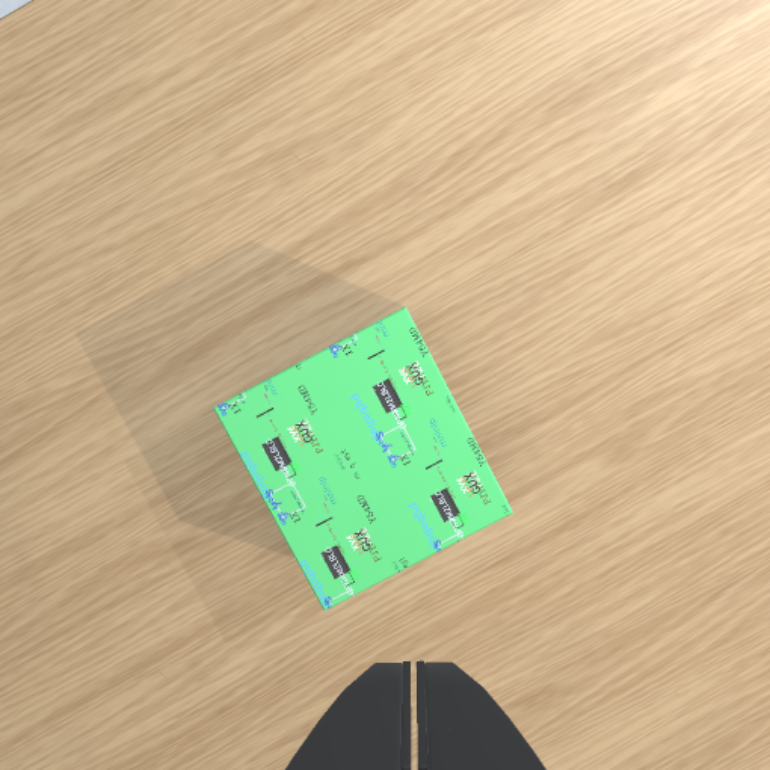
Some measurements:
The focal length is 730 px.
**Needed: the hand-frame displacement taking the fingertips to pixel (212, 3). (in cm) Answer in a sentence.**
Your fingertips get to pixel (212, 3) if you move the hand 9.8 cm left, 20.2 cm up and 25.3 cm forward.

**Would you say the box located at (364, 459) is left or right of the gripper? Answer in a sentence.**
Aligning the TCP with the box located at (364, 459) requires a shift to the left.

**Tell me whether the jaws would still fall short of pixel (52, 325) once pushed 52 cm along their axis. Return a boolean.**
False

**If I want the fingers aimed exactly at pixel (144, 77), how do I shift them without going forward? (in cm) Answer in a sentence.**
The alignment correction needed for pixel (144, 77) in the gripper's own frame is 13.1 cm left and 16.6 cm up.

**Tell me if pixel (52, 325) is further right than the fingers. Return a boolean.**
False

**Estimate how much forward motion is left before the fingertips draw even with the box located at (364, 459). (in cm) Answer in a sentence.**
The box located at (364, 459) lies ahead of the gripper tips, along the gripper axis, by 19.2 cm.

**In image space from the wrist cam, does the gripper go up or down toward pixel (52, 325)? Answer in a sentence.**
For the jaws to point directly at pixel (52, 325), the camera frame direction is up.

